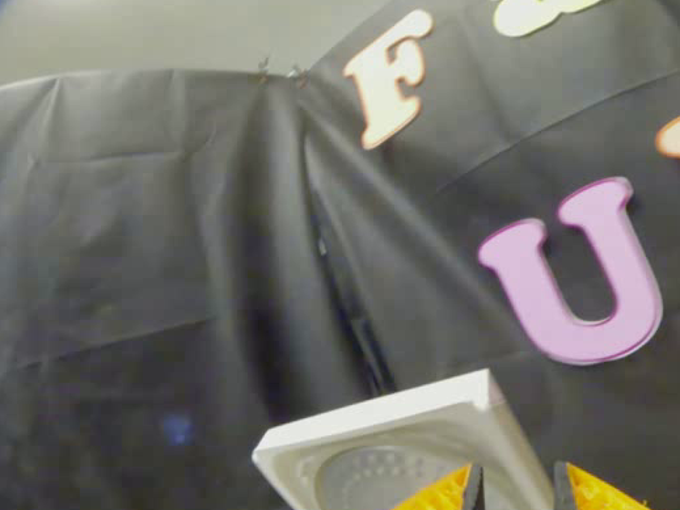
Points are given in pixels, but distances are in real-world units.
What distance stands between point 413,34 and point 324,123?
1.037ft

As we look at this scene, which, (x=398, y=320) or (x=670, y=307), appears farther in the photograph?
(x=398, y=320)

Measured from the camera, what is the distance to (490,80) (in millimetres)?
672

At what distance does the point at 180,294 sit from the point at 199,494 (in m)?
0.434

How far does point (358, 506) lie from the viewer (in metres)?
0.289

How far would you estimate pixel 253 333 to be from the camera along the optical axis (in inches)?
33.92

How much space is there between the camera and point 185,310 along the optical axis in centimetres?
83.2

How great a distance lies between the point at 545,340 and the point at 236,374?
0.606 m

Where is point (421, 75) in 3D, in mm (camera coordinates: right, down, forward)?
(133, -427, 804)

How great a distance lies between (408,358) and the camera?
73.8 cm

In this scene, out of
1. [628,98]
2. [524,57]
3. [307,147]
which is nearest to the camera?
[628,98]

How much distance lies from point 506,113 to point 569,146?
144 mm

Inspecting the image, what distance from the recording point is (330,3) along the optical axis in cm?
103.7

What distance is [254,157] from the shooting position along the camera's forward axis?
1.019 metres

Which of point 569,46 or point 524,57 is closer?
point 569,46

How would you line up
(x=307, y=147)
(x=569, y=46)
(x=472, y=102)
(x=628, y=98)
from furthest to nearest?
(x=307, y=147)
(x=472, y=102)
(x=569, y=46)
(x=628, y=98)

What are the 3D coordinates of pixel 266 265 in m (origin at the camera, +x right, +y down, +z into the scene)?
(-0.162, 0.022, 0.912)

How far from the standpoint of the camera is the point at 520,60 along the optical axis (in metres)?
0.622

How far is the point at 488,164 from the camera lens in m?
0.671

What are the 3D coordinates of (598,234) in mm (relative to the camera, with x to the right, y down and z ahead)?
(358, -42, 510)

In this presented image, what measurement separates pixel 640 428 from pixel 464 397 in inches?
17.29

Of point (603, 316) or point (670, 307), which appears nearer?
point (670, 307)

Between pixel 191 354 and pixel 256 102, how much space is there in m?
0.745
